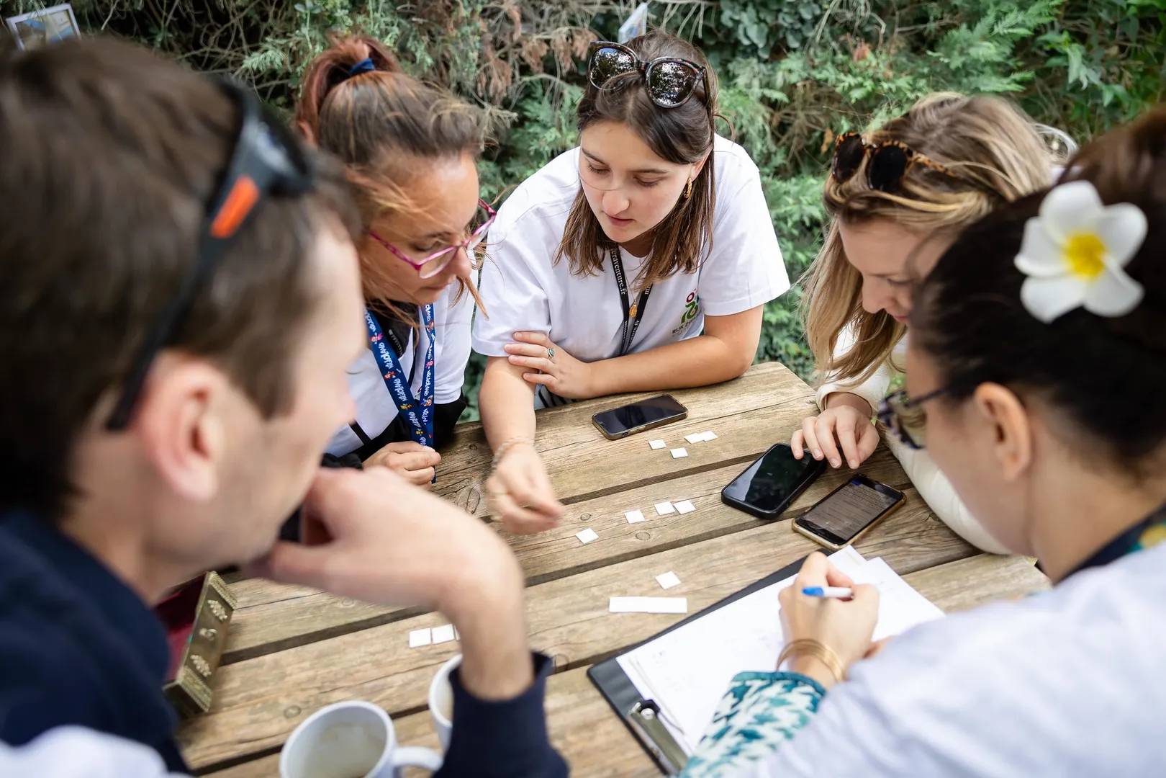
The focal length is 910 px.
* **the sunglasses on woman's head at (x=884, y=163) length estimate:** 13.8 centimeters
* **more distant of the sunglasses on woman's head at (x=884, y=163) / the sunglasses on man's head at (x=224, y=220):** The sunglasses on woman's head
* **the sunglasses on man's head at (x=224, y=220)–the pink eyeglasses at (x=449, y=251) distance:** 43.9 centimeters
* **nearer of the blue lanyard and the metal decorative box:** The metal decorative box
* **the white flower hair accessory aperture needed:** 7.0 centimeters
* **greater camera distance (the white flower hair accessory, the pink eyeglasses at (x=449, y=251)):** The pink eyeglasses
